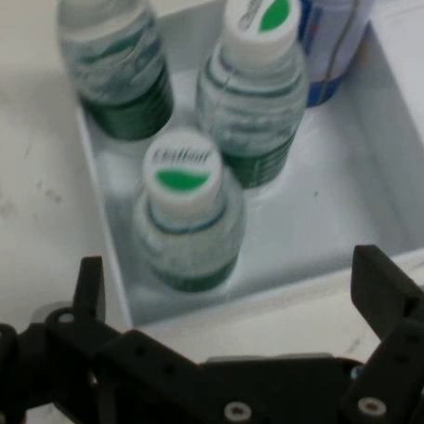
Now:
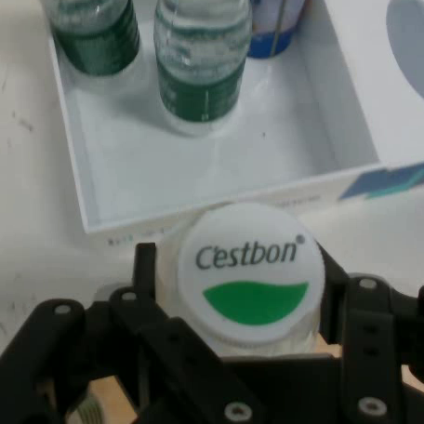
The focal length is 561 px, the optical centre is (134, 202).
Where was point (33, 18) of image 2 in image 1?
[57, 79]
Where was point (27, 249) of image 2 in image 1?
hidden
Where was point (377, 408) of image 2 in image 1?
on the gripper
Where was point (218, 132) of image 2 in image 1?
[264, 194]
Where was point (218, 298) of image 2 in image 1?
out of view
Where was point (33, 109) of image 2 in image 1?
[59, 176]
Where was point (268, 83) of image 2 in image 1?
[316, 134]
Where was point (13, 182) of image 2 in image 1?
[42, 259]
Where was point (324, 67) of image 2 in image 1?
[382, 118]
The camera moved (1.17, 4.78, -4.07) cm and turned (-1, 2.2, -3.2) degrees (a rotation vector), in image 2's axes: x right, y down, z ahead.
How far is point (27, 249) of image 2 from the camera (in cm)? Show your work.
Match in image 1: hidden, so can't triangulate
Estimated depth ≈ 44.2 cm
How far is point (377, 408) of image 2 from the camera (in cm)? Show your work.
Match in image 1: it moves with the camera, so can't triangulate
Estimated depth ≈ 9.6 cm
